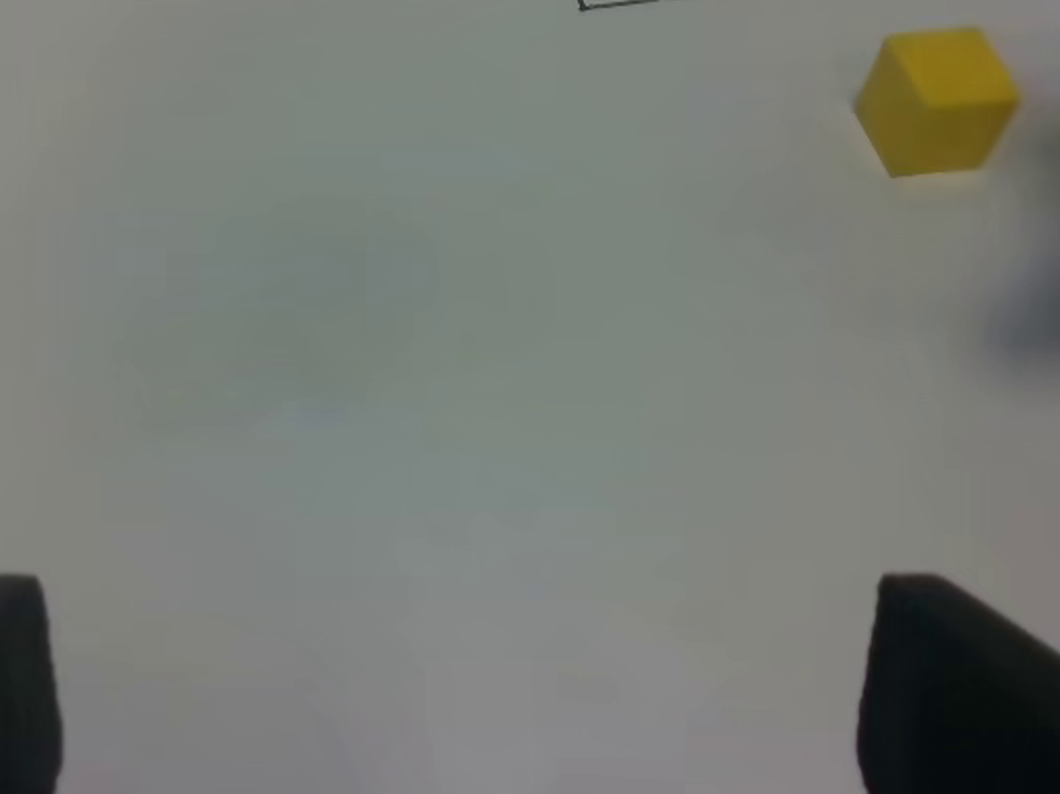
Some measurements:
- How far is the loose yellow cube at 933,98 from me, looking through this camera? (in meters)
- Around 0.459 m
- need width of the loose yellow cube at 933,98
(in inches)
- Around 2.4 in
